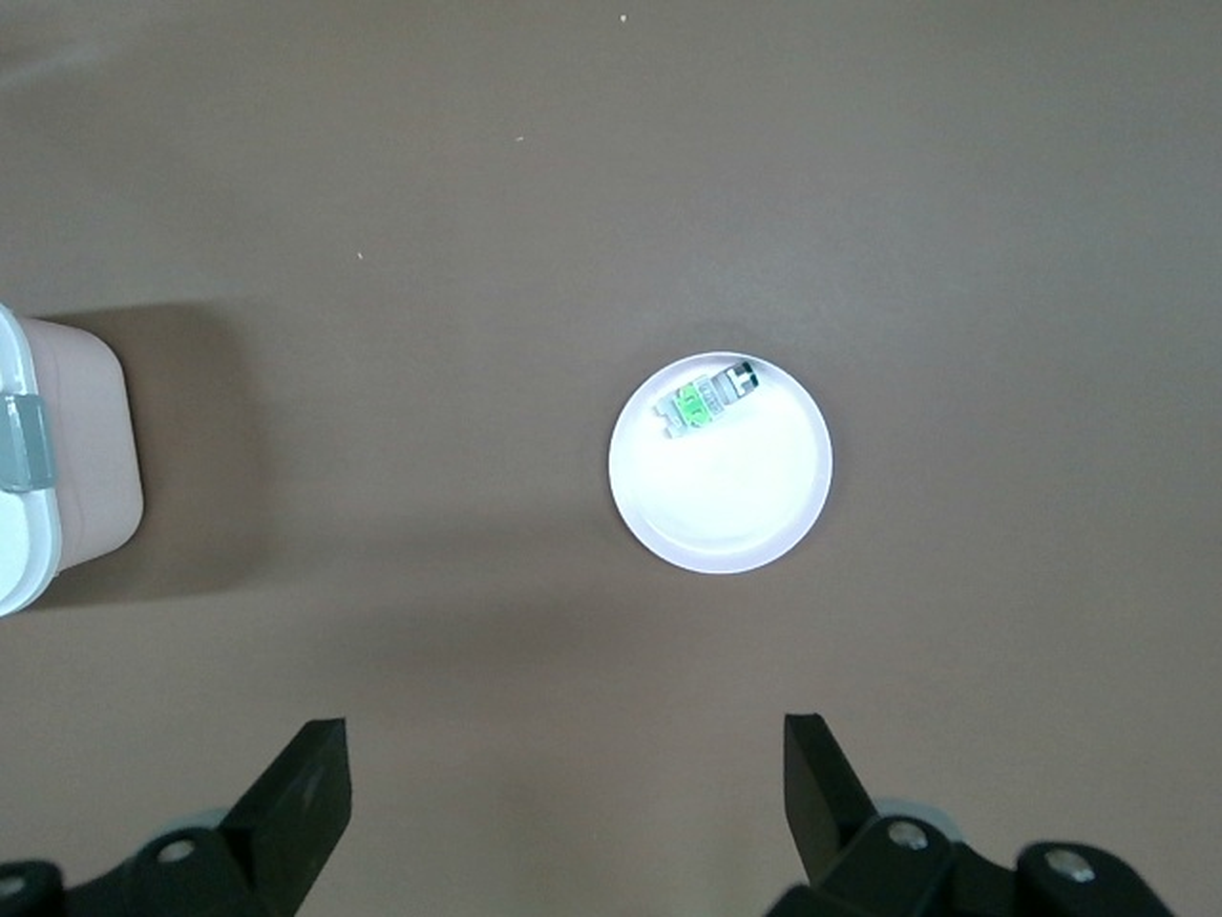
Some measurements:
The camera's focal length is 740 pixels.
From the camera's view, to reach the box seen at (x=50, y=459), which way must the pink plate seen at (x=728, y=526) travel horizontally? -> Left
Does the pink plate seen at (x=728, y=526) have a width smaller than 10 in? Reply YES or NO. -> YES
